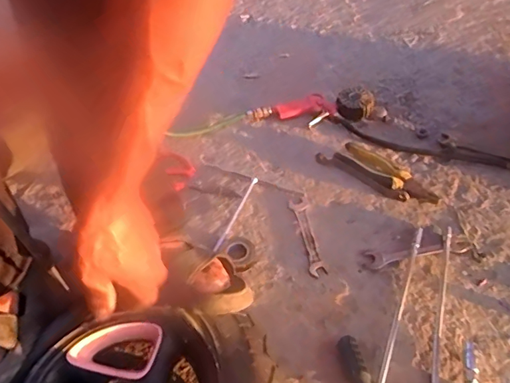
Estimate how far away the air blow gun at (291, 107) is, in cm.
95.7
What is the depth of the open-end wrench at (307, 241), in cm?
74.8
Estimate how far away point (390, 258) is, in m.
0.712
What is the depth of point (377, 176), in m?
0.818
